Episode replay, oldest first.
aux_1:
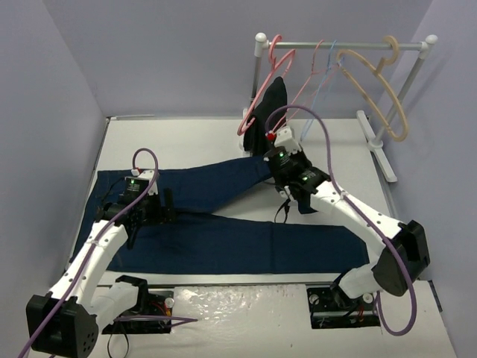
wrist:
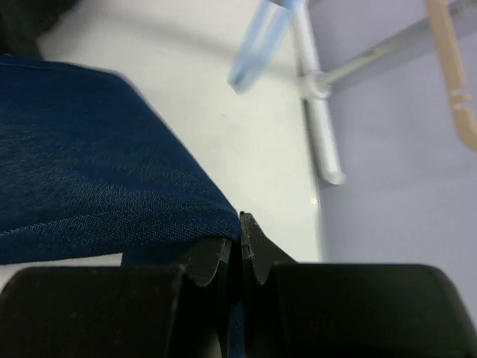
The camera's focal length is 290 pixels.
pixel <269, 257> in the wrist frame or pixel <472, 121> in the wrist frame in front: Pixel <269, 257> in the wrist frame
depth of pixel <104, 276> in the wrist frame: 3.3 cm
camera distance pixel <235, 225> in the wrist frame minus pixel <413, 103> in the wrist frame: -33.4 cm
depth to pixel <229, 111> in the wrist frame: 45.0 cm
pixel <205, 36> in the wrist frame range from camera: 44.4 cm
